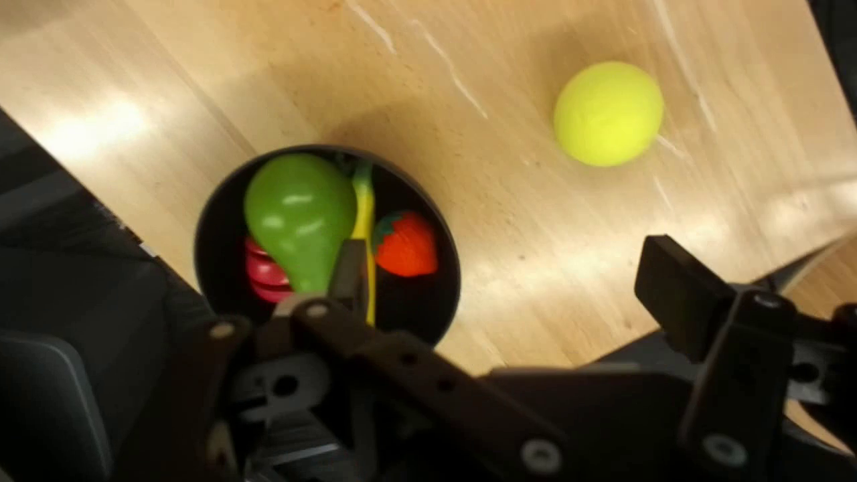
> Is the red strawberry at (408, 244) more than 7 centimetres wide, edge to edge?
No.
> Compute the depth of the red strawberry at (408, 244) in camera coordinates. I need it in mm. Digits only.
322
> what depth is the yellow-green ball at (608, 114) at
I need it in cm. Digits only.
27.0
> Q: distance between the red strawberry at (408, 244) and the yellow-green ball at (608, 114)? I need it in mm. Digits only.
143
